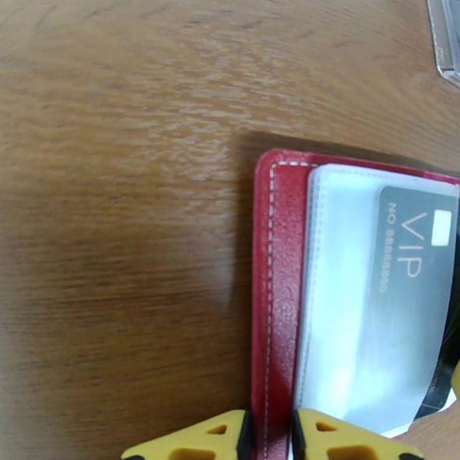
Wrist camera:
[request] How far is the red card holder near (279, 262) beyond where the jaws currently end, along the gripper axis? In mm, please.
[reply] 10
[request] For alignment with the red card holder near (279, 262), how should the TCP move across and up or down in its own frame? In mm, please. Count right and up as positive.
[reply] [-2, 46]
